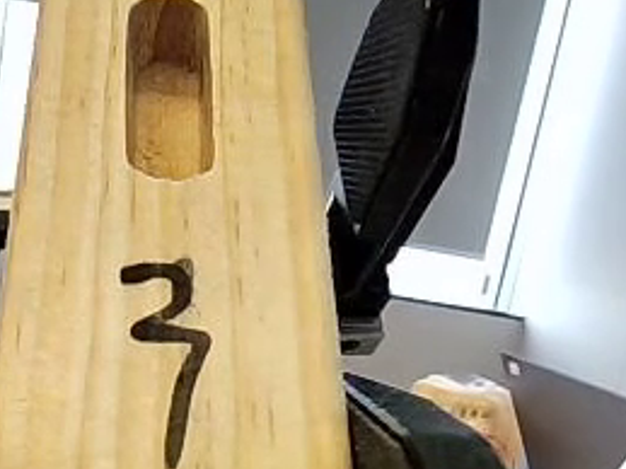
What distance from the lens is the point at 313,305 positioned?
0.087 m

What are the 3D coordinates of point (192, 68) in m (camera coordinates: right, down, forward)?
(-0.018, -0.024, 0.111)

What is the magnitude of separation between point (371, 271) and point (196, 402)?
6.3cm

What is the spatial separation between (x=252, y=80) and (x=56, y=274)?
39mm

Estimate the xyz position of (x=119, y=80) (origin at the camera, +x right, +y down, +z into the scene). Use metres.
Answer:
(-0.026, -0.021, 0.100)

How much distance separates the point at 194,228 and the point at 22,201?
2.2cm

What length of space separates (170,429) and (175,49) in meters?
0.061

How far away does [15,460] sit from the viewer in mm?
69

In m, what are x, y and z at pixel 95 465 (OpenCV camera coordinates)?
(-0.022, 0.024, 0.071)

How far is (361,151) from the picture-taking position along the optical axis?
0.426 ft

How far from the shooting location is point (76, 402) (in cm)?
7.4

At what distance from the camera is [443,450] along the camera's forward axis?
7.2cm

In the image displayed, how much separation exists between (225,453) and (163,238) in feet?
0.091

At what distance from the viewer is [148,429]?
0.243 ft

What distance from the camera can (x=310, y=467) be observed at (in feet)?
0.247

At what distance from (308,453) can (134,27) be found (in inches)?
2.59

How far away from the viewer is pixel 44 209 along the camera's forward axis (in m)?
0.087

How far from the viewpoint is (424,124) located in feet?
0.400
